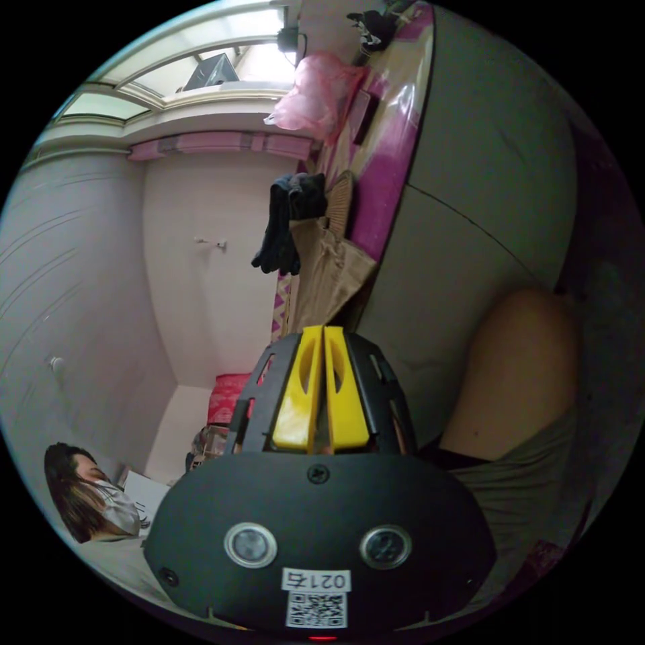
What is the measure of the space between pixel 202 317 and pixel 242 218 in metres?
1.633

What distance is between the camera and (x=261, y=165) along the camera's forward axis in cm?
157.0

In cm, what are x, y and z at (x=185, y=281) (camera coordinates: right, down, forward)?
(-202.1, -66.0, 225.2)

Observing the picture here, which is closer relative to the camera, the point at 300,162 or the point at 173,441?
the point at 300,162

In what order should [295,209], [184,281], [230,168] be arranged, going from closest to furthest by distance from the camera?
[295,209] → [230,168] → [184,281]

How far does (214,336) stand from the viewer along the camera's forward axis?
286.2 centimetres

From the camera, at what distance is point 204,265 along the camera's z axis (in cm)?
217.2

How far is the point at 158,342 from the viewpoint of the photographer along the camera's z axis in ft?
8.683

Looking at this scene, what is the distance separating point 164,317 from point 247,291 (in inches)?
64.03

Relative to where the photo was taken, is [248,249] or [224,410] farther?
[224,410]

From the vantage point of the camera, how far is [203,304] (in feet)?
8.222

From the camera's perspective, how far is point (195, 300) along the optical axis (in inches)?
96.11

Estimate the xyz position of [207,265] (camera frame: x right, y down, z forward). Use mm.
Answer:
(-1574, -835, 2178)

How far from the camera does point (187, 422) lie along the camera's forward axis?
9.299ft

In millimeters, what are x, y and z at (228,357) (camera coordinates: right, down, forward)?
(-1749, 531, 3145)

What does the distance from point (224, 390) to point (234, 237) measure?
264.0 cm

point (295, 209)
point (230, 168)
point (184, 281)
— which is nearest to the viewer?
point (295, 209)

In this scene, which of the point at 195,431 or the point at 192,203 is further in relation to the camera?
the point at 195,431

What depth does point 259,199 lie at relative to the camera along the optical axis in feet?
5.944

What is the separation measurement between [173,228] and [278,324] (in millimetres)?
2032

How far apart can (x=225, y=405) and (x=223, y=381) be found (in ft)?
1.657

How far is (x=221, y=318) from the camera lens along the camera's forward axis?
2683mm

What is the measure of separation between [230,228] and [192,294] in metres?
1.155
